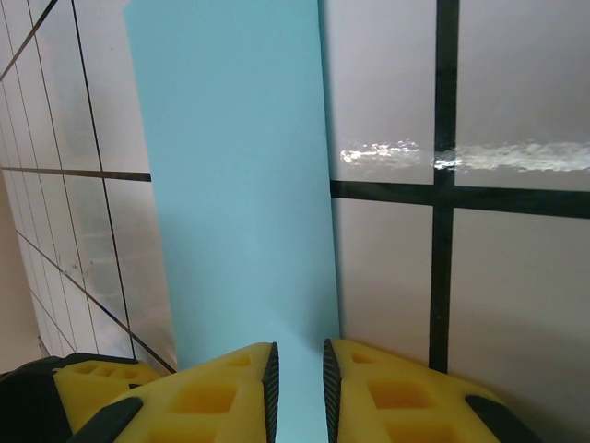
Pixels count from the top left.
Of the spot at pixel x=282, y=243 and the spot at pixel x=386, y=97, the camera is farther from the spot at pixel x=282, y=243.
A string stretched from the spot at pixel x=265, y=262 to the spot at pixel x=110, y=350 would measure 232 mm.
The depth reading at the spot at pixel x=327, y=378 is 88 mm.
